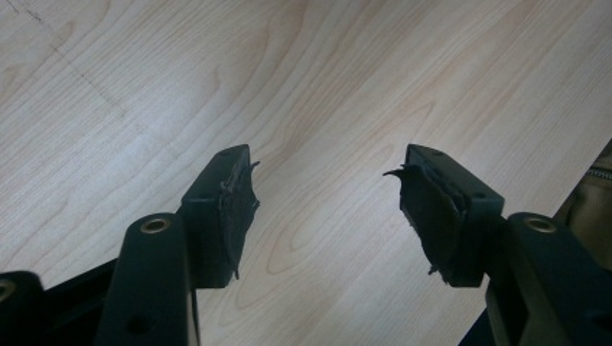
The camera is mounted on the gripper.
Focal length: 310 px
Determine whether the spot at (240, 133) is positioned at a distance of less than 9.8 cm from the camera.
A. Yes
B. No
Answer:
B
Estimate the distance from the camera to the spot at (52, 98).
A. 72.4 cm
B. 39.3 cm
C. 21.4 cm
Answer:
C
What depth does the camera see the spot at (403, 147) at?
A. 41.1 cm
B. 23.2 cm
Answer:
B
How far from the camera would you say the spot at (322, 157) is?
A. 10.7 cm
B. 22.5 cm
C. 15.6 cm
D. 32.7 cm
Answer:
B
Given 10 cm, is the spot at (237, 123) nearer the camera than that?
A. Yes
B. No
Answer:
B
What's the range from the camera to the spot at (387, 159)?
A. 23.0 cm
B. 6.7 cm
C. 3.6 cm
D. 12.4 cm
Answer:
A
